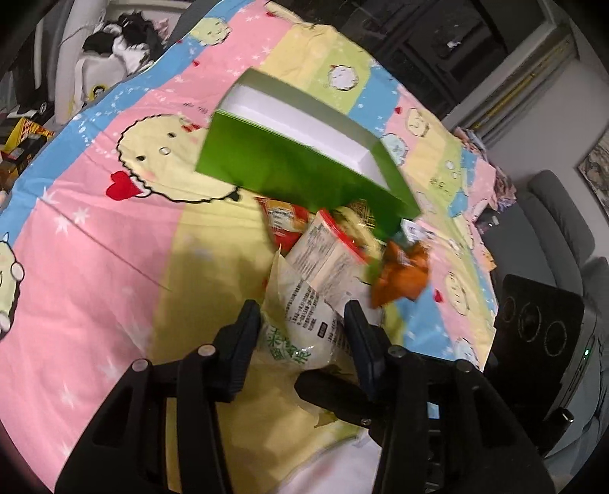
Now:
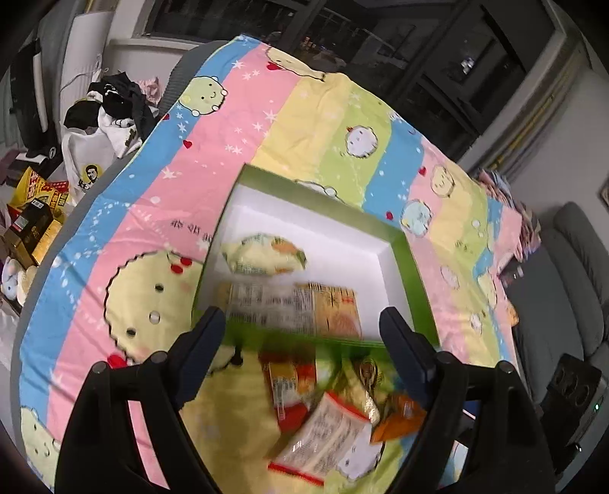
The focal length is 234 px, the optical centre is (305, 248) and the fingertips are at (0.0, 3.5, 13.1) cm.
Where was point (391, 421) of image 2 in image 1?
[388, 275]
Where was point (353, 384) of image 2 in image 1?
[347, 215]
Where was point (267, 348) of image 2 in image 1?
[265, 189]
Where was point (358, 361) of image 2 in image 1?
[348, 202]
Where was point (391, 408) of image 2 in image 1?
[386, 257]
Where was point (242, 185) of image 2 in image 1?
[243, 86]
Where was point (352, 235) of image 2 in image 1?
[336, 138]
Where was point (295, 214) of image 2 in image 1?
[288, 114]
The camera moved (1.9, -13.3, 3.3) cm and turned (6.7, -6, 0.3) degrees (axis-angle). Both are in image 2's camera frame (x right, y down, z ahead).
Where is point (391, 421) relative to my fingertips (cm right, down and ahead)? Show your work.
Match in image 1: (388, 275)
Lens distortion: too large to triangulate
Depth by eye ≈ 18.8 cm
Right of the camera ≈ 9.3 cm
Down from the camera ≈ 18.8 cm
Offset = (right, down, depth) − fingertips = (9.3, 18.8, 18.8) − (0.0, 3.5, 13.1) = (9.3, 15.3, 5.7) cm
Between the fingers? no
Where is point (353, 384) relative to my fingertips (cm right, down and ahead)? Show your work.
Match in image 1: (347, 215)
Lens distortion: too large to triangulate
Depth by eye ≈ 18.7 cm
Right of the camera ≈ 4.5 cm
Down from the camera ≈ 12.6 cm
Offset = (right, down, depth) − fingertips = (4.5, 12.6, 18.7) − (0.0, 3.5, 13.1) = (4.5, 9.1, 5.6) cm
Between the fingers? no
